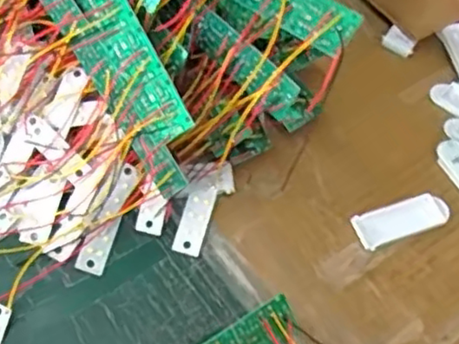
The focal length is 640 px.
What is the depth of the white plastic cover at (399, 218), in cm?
38.4
